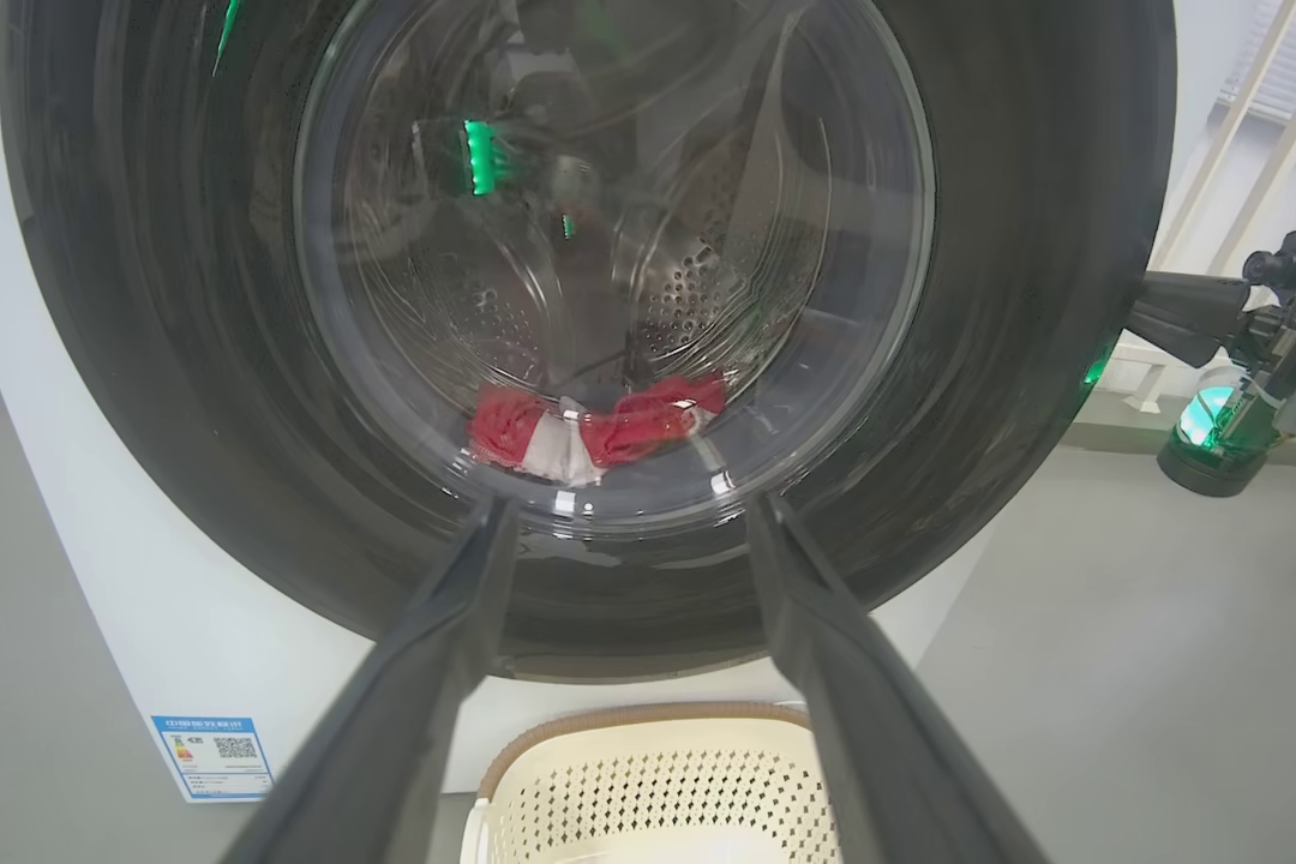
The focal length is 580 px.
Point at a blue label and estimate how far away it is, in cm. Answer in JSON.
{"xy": [211, 755], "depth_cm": 44.3}
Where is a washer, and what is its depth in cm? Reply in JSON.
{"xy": [138, 601], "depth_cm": 35.8}
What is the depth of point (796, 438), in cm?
37.3
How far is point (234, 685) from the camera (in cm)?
40.7
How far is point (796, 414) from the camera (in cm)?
37.8
